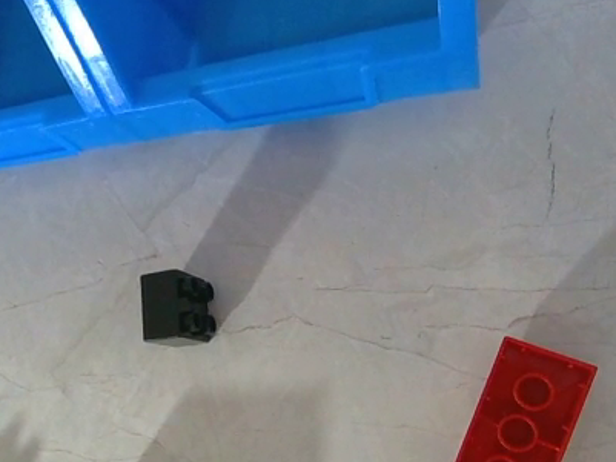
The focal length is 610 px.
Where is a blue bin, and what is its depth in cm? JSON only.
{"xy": [192, 33], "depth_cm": 31.0}
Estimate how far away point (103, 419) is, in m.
0.315
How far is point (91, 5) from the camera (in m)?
0.239
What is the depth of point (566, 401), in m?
0.213
